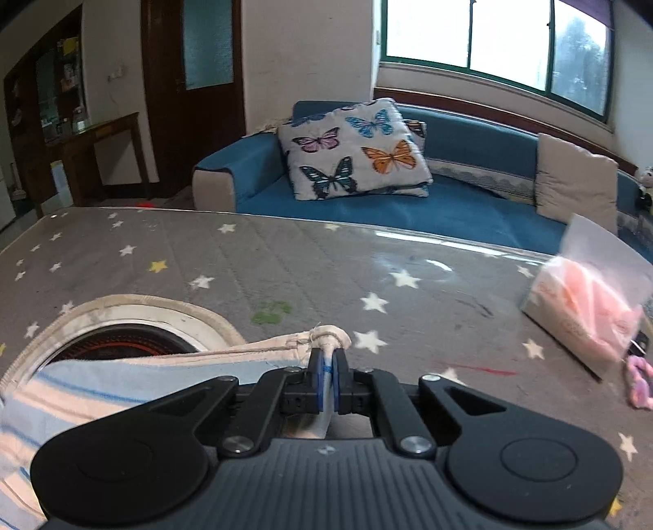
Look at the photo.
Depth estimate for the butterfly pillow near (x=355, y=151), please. 1.23 m from the camera.
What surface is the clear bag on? It is on a grey surface printed with white and yellow stars.
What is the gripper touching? The gripper's jaws appear to be closed on the edge of a striped cloth.
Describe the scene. A black gripper reaches over a grey surface with a star pattern, where a striped cloth lies beside a round opening and a clear bag of something pink sits on the right. Behind it is a blue sofa with a butterfly pillow and a beige cushion. There is a wide window above the sofa and a dark wooden door to the left.
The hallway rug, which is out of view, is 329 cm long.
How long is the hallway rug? The hallway rug is 329 cm long.
